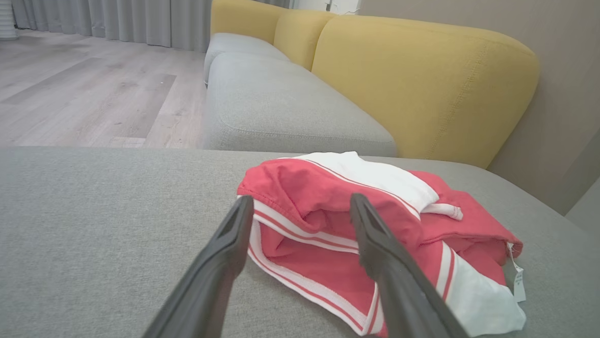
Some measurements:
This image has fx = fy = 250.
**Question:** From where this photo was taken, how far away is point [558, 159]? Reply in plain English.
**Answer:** It's 68.2 cm away.

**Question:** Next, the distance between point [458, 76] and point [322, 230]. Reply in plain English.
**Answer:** Just about 66.8 cm.

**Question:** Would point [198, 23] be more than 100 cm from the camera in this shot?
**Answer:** Yes.

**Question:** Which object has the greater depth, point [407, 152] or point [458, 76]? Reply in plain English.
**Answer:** Point [407, 152].

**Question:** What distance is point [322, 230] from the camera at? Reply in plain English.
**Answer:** About 23.1 cm from the camera.

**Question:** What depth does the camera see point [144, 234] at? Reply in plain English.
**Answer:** Point [144, 234] sits about 22.8 cm away.

